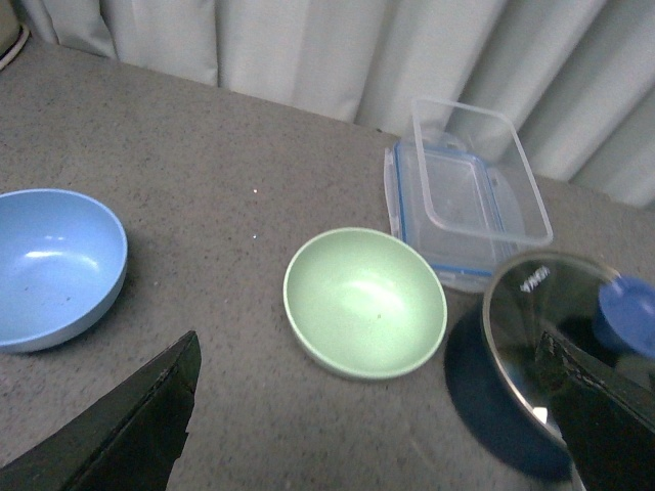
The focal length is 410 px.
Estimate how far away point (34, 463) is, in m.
0.061
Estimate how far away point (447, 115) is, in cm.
51.3
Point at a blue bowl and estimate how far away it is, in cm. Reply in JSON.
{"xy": [62, 239], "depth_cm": 33.8}
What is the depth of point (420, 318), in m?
0.344
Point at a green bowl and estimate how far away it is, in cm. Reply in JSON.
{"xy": [364, 301], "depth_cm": 37.3}
